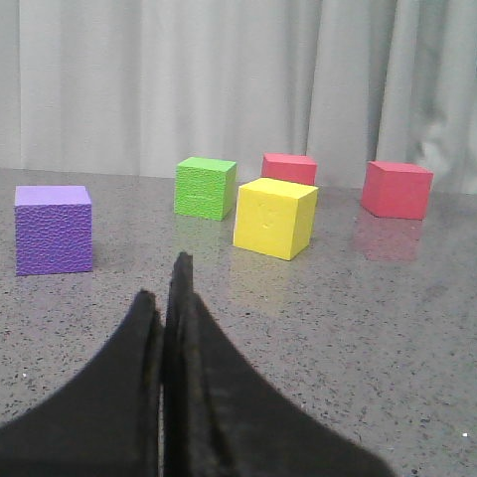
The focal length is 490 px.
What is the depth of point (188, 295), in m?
0.11
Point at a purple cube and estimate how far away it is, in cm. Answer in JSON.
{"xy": [54, 214], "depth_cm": 38.7}
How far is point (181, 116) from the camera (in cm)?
74.5
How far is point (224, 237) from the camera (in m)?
0.51
